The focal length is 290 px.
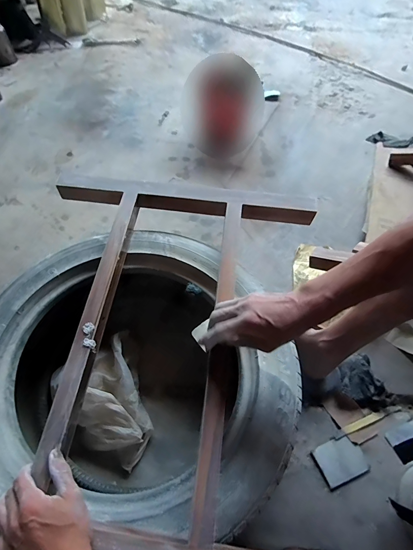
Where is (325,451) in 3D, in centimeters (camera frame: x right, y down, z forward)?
(24.5, 37.5, 58.7)

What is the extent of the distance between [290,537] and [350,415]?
0.916ft

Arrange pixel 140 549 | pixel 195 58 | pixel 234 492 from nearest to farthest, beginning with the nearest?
pixel 140 549, pixel 234 492, pixel 195 58

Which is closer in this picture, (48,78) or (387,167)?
(387,167)

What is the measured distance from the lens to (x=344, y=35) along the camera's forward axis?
1686mm

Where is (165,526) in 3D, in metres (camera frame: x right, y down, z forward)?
(-0.056, 0.341, 0.344)

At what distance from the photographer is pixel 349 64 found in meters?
1.52

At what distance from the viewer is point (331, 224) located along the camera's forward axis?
93.4 cm

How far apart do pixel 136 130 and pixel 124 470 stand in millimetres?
1140

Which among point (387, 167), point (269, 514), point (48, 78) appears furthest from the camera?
point (48, 78)

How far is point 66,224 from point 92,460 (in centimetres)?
66.7

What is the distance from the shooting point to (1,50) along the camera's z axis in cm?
133.8

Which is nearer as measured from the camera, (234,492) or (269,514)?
(234,492)

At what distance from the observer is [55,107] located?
121.7 cm

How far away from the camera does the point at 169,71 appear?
1.46 metres

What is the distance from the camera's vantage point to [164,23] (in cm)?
170.8

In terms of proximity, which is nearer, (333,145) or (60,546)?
(60,546)

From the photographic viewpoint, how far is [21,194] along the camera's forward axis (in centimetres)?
94.3

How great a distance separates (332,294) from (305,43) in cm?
174.0

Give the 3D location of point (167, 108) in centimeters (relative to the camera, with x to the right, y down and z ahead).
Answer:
(-17.3, -65.4, 126.9)

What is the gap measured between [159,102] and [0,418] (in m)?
1.29

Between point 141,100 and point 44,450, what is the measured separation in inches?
53.24

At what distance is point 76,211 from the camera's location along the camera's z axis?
36.00 inches
